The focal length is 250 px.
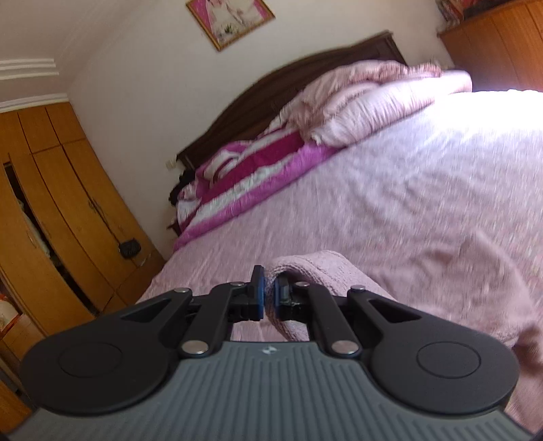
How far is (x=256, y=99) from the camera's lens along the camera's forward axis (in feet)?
6.162

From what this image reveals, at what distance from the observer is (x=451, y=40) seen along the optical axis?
129.4 centimetres

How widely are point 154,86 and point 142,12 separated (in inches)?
34.82

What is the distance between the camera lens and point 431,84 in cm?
93.0

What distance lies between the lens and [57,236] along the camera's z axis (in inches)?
60.89

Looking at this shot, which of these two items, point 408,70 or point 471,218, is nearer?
point 471,218

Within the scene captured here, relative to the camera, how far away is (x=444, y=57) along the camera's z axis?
1.502 meters

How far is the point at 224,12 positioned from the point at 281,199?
6.046ft

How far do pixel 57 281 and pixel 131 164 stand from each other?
1406mm

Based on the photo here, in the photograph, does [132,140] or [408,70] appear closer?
[408,70]

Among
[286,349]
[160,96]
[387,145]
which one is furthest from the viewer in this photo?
[160,96]

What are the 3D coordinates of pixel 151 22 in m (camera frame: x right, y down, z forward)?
(-1.134, -1.815, 1.718)

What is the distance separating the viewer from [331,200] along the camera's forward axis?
2.204 ft

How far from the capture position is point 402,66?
40.47 inches

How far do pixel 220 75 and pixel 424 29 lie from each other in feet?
6.092

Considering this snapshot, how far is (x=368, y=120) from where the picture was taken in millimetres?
1023

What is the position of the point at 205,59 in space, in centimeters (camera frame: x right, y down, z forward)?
(-55.7, -131.1, 184.7)
